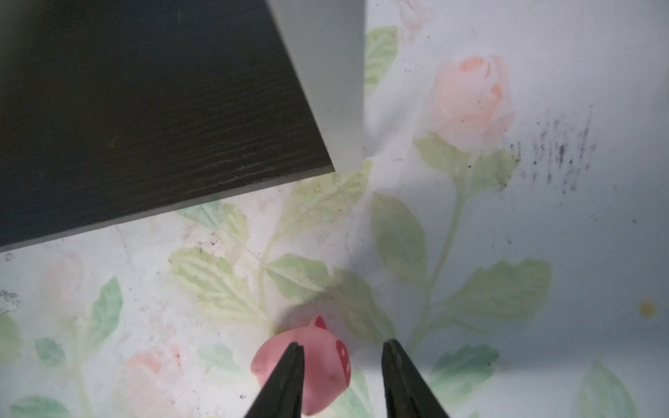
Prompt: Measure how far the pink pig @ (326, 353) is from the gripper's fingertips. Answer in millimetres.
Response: Straight-line range from the fingertips to the pink pig @ (326, 353): 5 millimetres.

